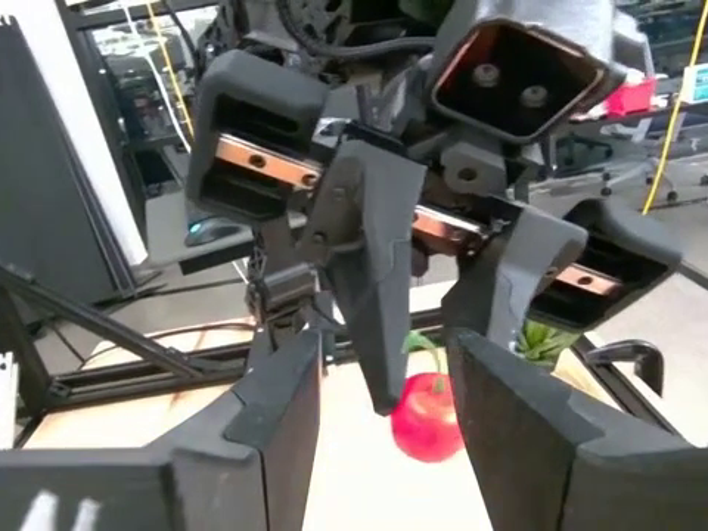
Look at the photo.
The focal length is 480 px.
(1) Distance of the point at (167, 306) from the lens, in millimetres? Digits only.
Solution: 2981
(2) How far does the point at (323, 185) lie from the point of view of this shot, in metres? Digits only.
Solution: 0.168
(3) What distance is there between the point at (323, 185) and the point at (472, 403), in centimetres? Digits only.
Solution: 10.0
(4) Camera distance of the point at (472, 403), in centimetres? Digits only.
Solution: 9.1
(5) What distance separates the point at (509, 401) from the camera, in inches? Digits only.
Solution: 3.0
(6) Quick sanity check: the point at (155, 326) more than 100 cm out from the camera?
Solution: Yes.
